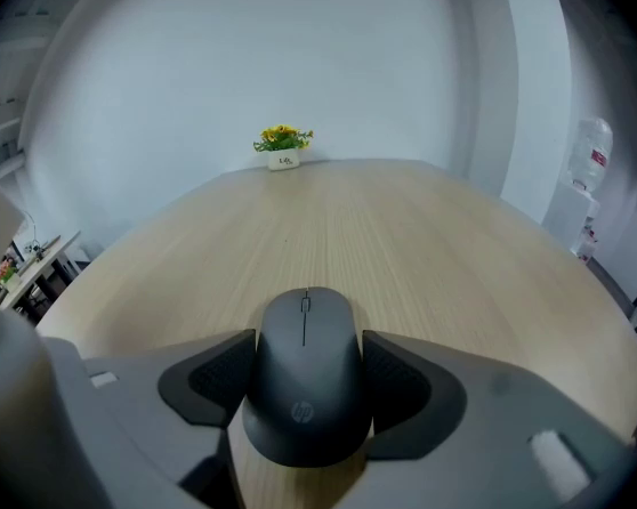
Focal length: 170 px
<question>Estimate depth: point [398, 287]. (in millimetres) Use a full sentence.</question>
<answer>Point [398, 287] is at a depth of 139 mm.</answer>
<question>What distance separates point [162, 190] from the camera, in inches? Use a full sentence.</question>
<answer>The camera sees point [162, 190] at a depth of 31.9 in.</answer>
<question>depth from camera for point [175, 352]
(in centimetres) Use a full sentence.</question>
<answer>The estimated depth of point [175, 352] from the camera is 5.2 cm.</answer>
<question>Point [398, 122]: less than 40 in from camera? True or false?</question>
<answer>true</answer>
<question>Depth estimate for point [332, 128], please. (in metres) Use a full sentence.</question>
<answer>In this image, the depth of point [332, 128] is roughly 0.638 m.</answer>
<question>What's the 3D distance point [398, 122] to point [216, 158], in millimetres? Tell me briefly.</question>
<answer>Straight-line distance, point [398, 122] to point [216, 158]: 875 mm.</answer>
